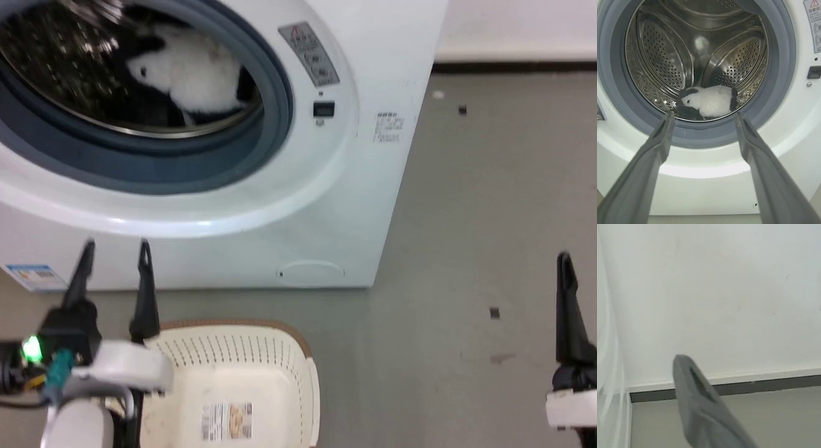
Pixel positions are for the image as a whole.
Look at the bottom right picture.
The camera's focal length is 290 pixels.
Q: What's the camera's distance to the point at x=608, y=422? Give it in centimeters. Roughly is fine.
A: 51 cm
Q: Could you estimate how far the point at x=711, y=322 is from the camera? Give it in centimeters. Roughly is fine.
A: 87 cm
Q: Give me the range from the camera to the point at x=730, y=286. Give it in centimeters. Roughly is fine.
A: 84 cm
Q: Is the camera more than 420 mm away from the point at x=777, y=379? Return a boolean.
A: true
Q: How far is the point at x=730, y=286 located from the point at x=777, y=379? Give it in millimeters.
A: 329 mm
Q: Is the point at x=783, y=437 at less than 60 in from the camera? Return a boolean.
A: true
